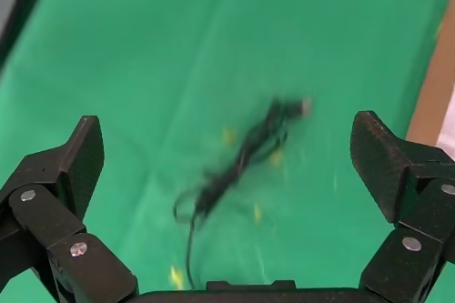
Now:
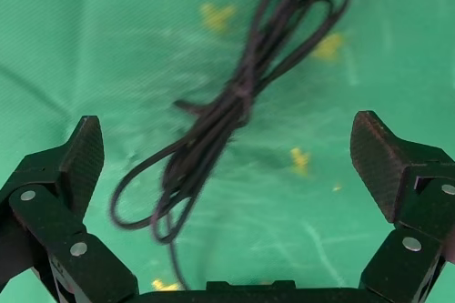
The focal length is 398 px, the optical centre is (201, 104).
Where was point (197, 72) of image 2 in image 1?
[209, 166]
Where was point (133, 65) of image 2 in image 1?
[180, 157]
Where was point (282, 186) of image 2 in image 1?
[243, 235]
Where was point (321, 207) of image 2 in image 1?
[263, 250]
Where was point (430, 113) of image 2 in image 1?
[322, 205]
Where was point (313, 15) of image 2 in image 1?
[267, 147]
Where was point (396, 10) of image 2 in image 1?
[305, 150]
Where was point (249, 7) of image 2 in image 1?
[238, 139]
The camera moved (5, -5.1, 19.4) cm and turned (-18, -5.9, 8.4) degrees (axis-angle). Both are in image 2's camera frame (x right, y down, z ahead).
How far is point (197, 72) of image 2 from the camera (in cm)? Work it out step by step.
Same point in image 1: (209, 166)
Lens distortion: small
Corrected for the turn = (209, 166) rotated by (18, 5.9, -8.4) degrees = (250, 35)
Shift in x = 250 − 197 = 53 px
Pixels from centre = 250 − 201 = 49 px
Depth = (focal length × move right − pixels from centre × move ahead) ÷ shift = (398 × 5 − 49 × 19.4) ÷ 53 = (1990 − 950.6) ÷ 53 = 1039.4 ÷ 53 = 19.6 cm
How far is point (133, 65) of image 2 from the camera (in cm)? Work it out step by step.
Same point in image 1: (180, 157)
Lens distortion: small
Corrected for the turn = (180, 157) rotated by (18, 5.9, -8.4) degrees = (220, 31)
Shift in x = 220 − 133 = 87 px
Pixels from centre = 220 − 201 = 19 px
Depth = (focal length × move right − pixels from centre × move ahead) ÷ shift = (398 × 5 − 19 × 19.4) ÷ 87 = (1990 − 368.6) ÷ 87 = 1621.4 ÷ 87 = 18.6 cm
